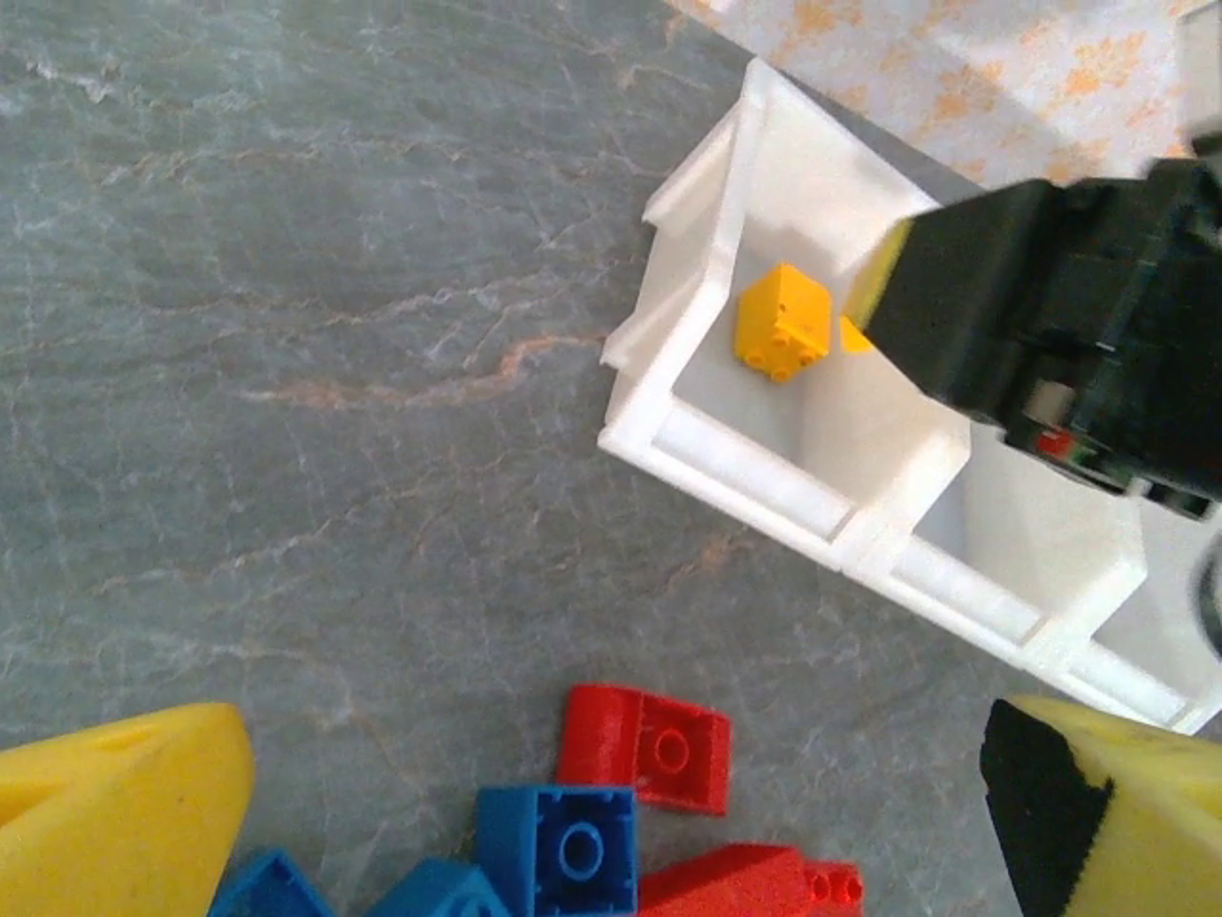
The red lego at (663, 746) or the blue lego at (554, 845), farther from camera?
red lego
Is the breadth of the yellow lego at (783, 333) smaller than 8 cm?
yes
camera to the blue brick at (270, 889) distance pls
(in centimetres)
17.9
